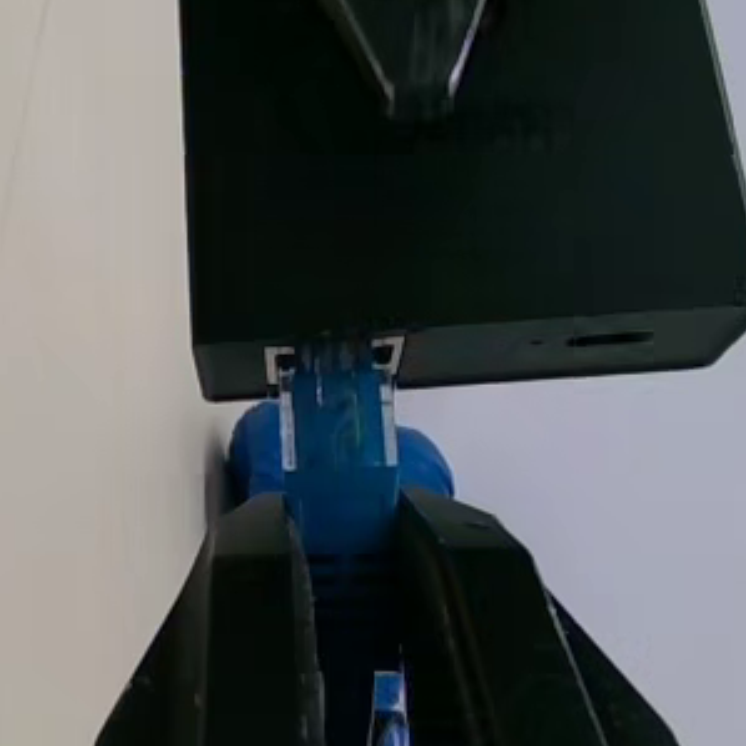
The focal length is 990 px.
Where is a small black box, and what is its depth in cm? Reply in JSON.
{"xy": [557, 228], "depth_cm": 10.4}
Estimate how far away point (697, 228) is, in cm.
10.3
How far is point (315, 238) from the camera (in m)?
0.099
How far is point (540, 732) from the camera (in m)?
0.062
